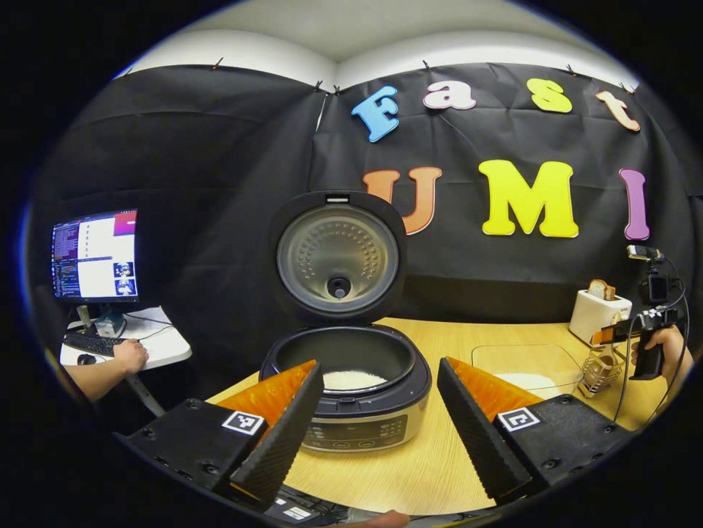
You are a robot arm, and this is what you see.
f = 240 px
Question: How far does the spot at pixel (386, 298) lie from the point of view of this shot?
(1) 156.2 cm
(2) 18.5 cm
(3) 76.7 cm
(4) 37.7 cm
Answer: (4)

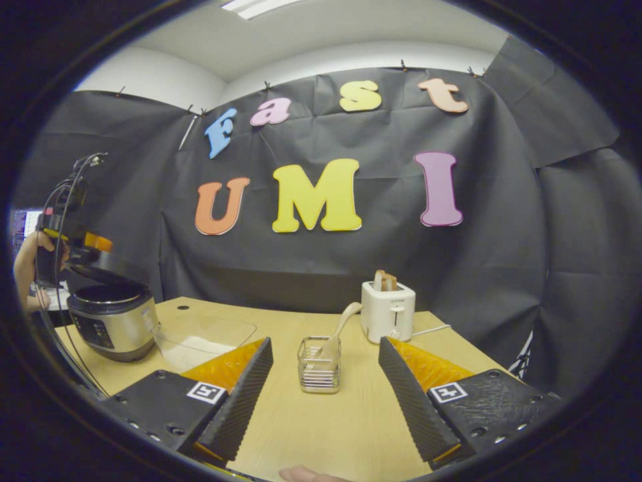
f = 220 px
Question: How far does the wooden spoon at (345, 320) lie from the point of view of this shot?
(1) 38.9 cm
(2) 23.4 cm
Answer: (1)

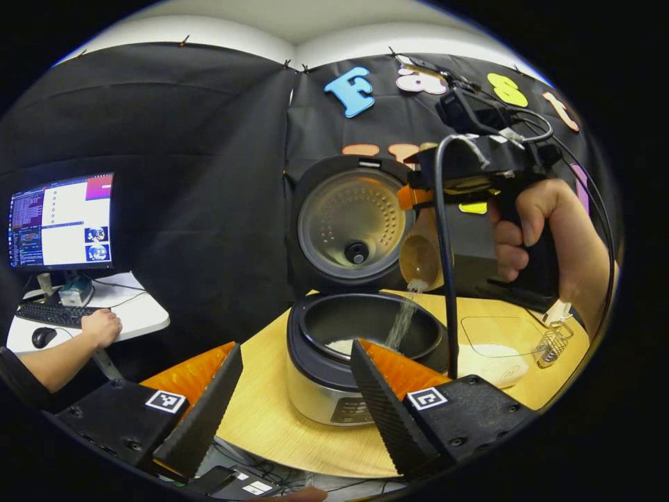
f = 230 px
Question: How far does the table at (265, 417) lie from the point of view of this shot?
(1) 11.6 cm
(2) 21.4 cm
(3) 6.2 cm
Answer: (2)

